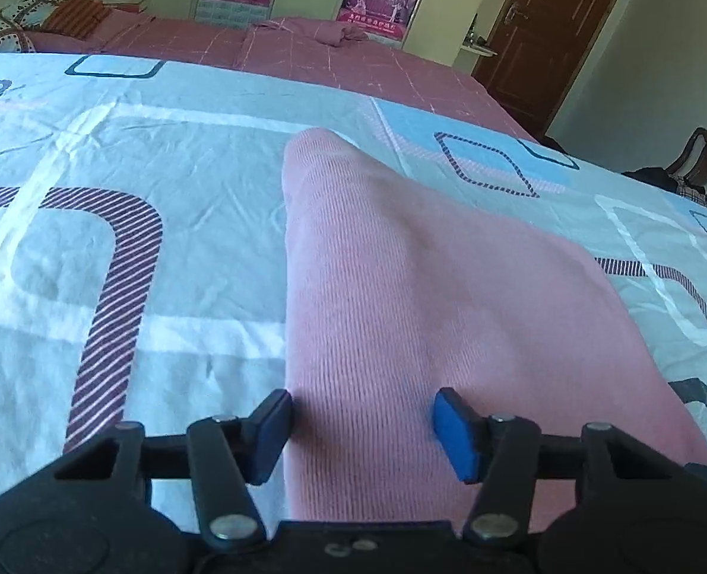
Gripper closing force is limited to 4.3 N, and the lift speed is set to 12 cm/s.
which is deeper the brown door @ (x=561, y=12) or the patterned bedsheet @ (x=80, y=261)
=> the brown door
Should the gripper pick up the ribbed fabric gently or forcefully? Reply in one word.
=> Gently
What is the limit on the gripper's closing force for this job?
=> 4.3 N
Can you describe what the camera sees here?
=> A pink ribbed piece of fabric lies on a light blue sheet printed with rounded rectangles and striped bands, with the gripper's dark jaws at the bottom. Behind it are another surface covered in a reddish-pink cloth, some posters on the wall and a door.
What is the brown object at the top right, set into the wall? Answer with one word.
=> Door
